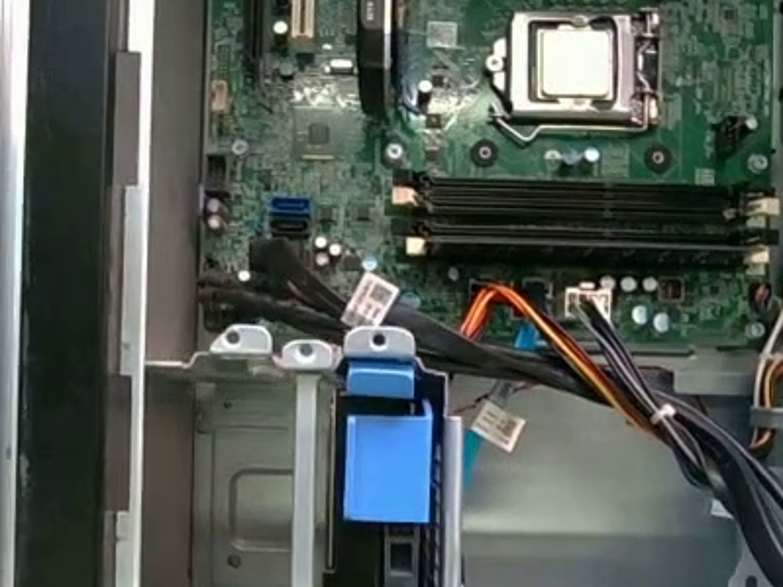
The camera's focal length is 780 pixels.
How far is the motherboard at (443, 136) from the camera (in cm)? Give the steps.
Real size ≈ 24.4 cm
Endpoints: (207, 136), (770, 136)
Size in pixels = 770 − 207 = 563 px
Depth = focal length × real size ÷ size in pixels = 780 × 24.4 ÷ 563 = 33.8 cm
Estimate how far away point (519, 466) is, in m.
0.351
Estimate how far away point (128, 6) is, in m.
0.181
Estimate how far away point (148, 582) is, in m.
0.265
